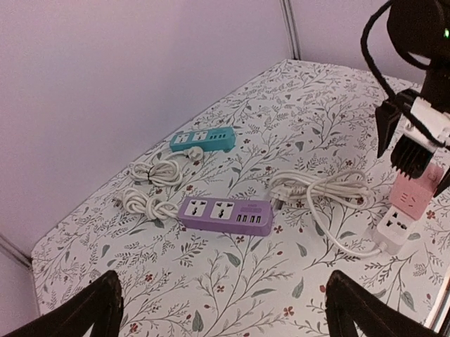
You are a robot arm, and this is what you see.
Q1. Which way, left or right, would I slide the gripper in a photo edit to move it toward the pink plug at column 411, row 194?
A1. Right.

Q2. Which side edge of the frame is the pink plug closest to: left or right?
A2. Right.

